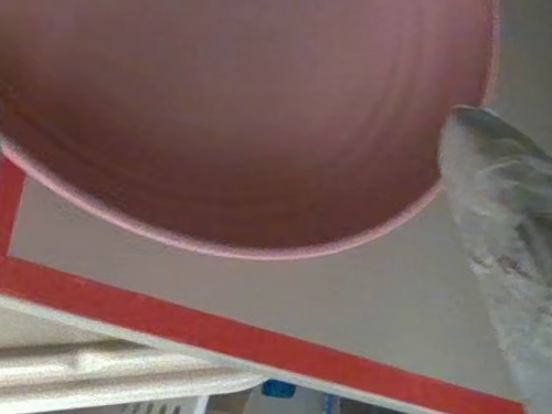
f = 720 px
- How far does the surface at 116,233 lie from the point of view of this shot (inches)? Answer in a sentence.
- It's roughly 6.8 inches from the lens.
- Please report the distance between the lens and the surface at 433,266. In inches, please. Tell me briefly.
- Estimated at 9.0 inches.
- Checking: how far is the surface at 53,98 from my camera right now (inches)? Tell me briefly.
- About 6.4 inches.
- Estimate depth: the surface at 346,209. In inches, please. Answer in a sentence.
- It's about 7.5 inches away.
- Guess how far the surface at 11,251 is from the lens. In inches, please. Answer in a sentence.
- The depth is 6.2 inches.
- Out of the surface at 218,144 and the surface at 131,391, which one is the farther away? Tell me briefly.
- The surface at 131,391.
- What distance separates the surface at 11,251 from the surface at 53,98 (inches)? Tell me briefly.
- Looks like 1.5 inches.
